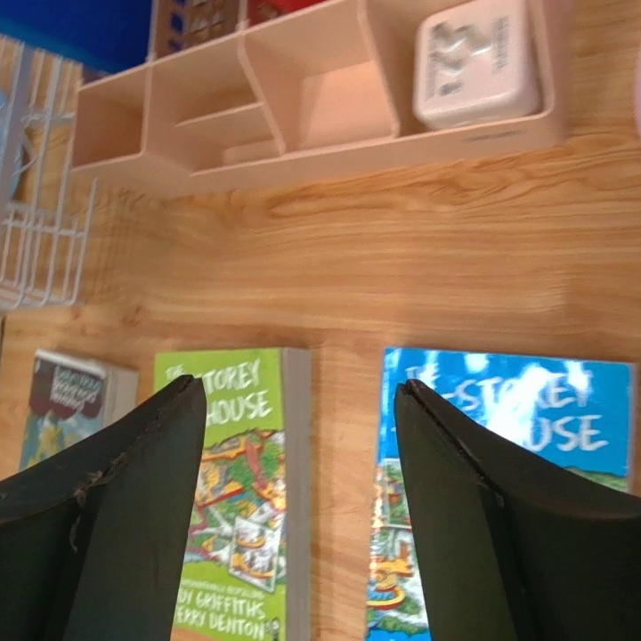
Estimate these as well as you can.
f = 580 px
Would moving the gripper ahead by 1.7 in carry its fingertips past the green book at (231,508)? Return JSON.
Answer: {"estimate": false}
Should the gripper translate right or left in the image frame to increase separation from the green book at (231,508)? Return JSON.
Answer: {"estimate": "right"}
